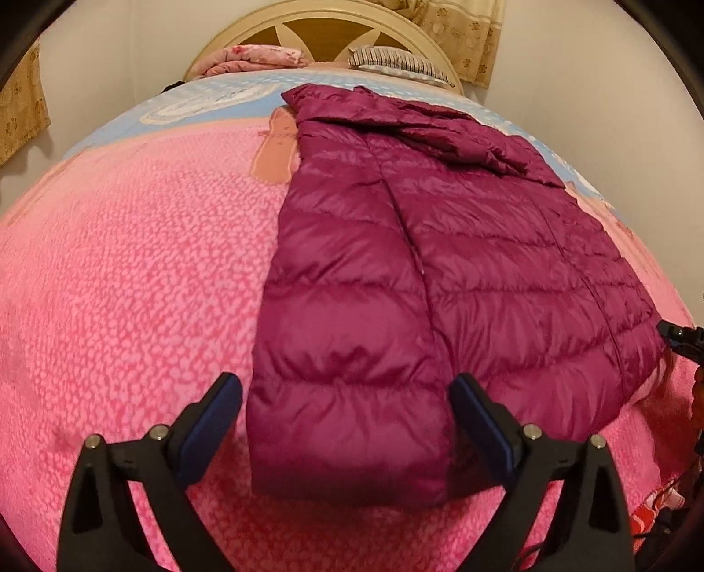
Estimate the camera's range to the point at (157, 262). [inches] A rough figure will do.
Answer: 6 inches
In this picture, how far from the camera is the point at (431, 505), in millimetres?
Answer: 86 millimetres
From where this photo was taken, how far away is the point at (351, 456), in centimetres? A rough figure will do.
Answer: 8 centimetres
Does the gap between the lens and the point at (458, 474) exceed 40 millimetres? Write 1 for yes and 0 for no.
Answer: 1
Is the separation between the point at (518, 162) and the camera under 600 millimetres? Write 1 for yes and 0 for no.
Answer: 1
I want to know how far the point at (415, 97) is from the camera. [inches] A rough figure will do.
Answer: 24 inches
